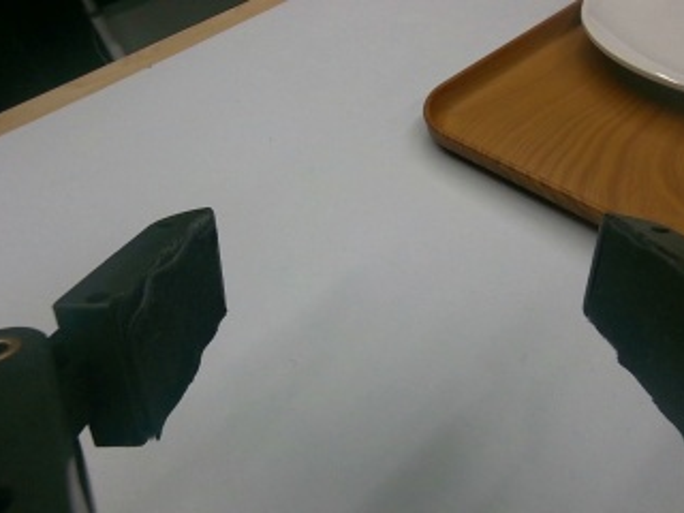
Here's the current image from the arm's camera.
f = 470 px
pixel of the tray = 561,161
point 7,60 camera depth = 52.9 inches
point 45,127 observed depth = 13.5 inches
